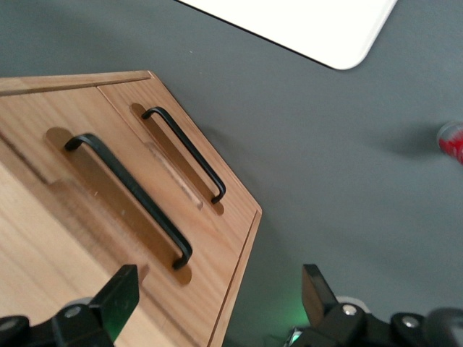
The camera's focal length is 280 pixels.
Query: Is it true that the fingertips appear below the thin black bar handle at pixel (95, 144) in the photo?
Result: yep
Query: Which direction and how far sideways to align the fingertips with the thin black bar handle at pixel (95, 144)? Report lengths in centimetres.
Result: left by 12.2 cm
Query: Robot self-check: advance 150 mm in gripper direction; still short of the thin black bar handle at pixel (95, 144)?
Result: nope
